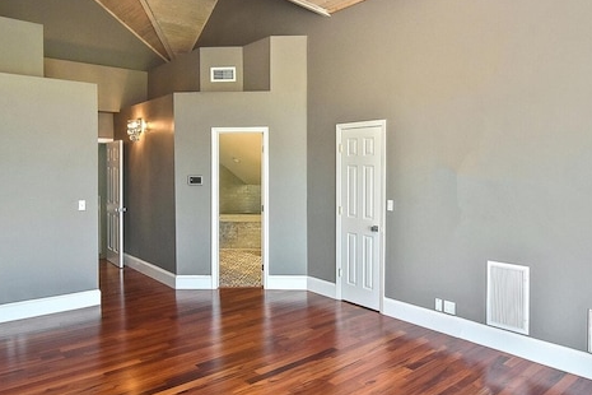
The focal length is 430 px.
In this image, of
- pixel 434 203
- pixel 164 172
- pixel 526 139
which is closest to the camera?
pixel 526 139

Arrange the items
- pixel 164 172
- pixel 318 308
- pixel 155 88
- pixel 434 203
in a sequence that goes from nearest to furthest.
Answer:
pixel 434 203, pixel 318 308, pixel 164 172, pixel 155 88

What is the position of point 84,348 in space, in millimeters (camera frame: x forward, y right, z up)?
(4009, -1877, -1336)

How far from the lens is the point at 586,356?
10.7 ft

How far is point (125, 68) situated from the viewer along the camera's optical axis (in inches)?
297

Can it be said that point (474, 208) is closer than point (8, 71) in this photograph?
Yes

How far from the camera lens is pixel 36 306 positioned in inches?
192

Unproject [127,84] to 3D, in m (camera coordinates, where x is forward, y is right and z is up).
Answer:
(7.57, -2.94, 1.99)

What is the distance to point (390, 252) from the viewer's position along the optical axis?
4.71 m

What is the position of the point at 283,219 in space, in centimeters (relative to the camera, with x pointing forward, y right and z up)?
(581, -16, -29)

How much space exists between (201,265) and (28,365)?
2.44m

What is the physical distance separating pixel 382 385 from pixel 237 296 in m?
2.69

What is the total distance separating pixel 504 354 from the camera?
370 centimetres

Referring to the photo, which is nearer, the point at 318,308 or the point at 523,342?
the point at 523,342

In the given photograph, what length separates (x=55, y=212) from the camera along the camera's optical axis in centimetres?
501

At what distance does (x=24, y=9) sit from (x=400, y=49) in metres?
5.53

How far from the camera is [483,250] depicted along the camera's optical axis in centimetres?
388

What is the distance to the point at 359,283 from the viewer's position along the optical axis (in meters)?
5.08

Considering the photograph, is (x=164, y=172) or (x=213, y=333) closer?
(x=213, y=333)

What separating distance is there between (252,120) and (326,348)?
10.2 feet

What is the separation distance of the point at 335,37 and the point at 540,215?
314cm

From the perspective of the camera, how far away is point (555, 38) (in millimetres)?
3278

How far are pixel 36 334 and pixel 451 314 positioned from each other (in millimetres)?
4017
